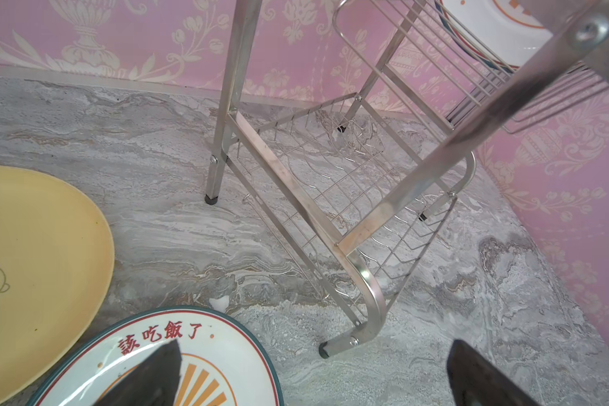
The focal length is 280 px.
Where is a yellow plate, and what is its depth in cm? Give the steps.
Location: (20, 249)
Edges: (19, 168), (19, 391)
Span in pixels = 391 - 168 = 223 px
True span ≈ 18.5 cm
Depth = focal length · true span / span in pixels = 280 · 18.5 / 223 = 23.2 cm
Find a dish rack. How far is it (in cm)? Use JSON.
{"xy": [356, 205], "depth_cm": 47.9}
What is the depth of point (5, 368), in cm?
21.5
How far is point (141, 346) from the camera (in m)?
0.25
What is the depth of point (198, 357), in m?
0.27
